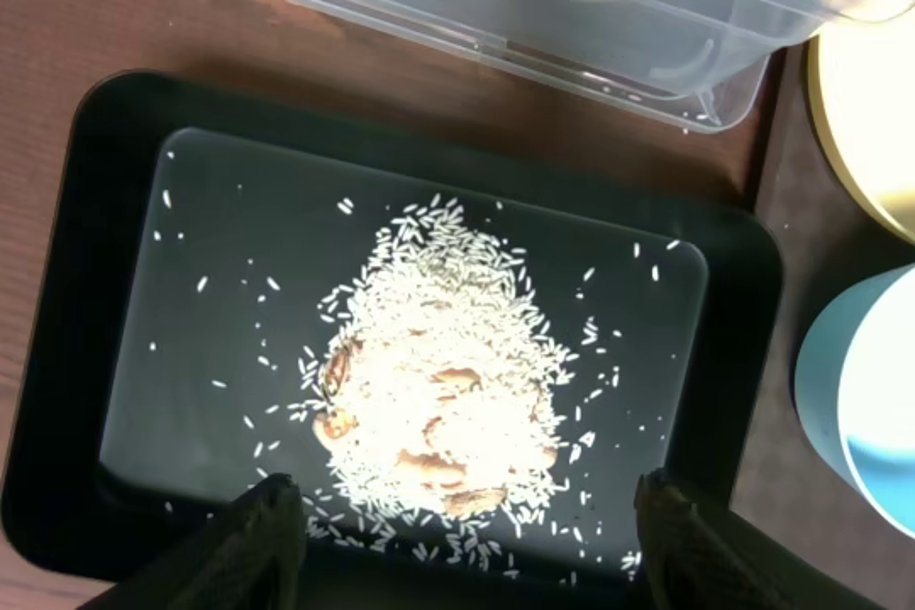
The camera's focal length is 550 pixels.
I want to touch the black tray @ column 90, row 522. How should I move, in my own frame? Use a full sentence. The gripper-frame move from the fingertips to the black tray is 15.6 cm left, 10.9 cm down and 9.3 cm forward.
